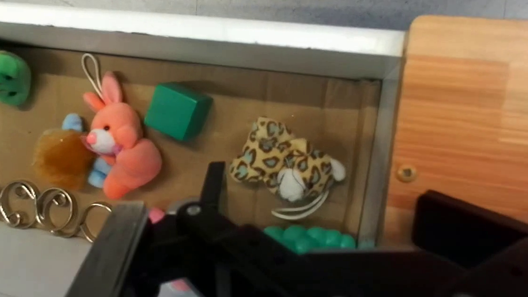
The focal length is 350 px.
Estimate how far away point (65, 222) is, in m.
0.285
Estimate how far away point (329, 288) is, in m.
0.073
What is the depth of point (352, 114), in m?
0.220
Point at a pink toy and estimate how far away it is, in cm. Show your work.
Pixel: (127, 151)
Opposite edges: (86, 92), (139, 186)
Apparent size = √((139 - 86)² + (186 - 92)²) = 108 px
True size ≈ 8.2 cm
Distance = focal length × true size / apparent size = 350 × 8.2 / 108 = 26.6 cm
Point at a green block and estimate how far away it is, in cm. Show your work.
Pixel: (180, 106)
Opposite edges: (151, 101), (204, 122)
Apparent size = √((204 - 151)² + (122 - 101)²) = 57 px
True size ≈ 3.8 cm
Distance = focal length × true size / apparent size = 350 × 3.8 / 57 = 23.3 cm
